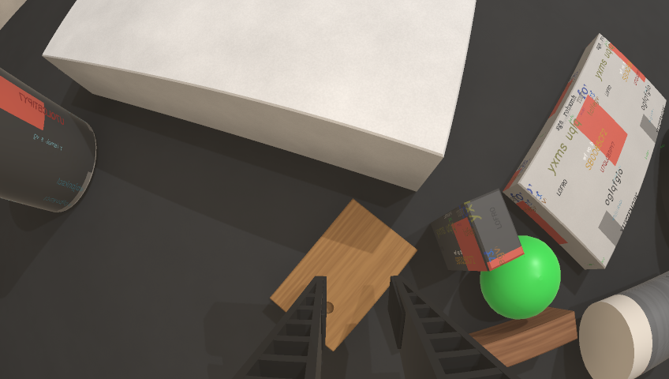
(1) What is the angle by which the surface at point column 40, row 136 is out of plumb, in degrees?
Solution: 0
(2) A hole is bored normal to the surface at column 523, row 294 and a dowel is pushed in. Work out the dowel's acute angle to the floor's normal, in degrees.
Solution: 29
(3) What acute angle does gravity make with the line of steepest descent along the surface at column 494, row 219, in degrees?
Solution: 90
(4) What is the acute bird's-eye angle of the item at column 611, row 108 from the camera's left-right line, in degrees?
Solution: 49
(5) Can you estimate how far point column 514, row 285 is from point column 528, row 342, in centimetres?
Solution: 3.4
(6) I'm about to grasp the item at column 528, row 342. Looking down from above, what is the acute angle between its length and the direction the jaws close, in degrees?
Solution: 11
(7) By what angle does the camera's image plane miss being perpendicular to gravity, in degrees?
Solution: 13
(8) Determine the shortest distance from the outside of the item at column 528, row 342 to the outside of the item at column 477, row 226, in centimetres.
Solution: 3.8
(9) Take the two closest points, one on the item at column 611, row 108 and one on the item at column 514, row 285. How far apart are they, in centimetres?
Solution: 1.7
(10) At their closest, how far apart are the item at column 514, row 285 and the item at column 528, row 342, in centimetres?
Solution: 0.5
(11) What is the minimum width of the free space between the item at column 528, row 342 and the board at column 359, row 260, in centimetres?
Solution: 5.1
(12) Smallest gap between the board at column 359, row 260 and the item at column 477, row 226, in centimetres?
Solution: 1.4
